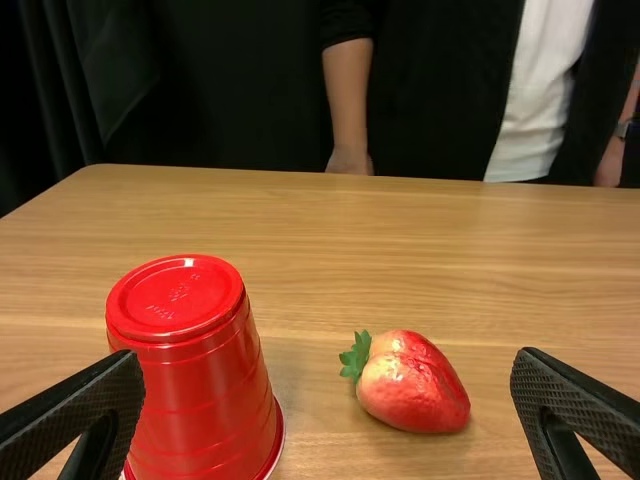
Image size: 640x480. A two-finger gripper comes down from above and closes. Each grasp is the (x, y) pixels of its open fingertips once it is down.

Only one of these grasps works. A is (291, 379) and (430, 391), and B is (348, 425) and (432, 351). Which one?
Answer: B

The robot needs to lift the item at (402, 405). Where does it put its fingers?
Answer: [[332, 382], [472, 393]]

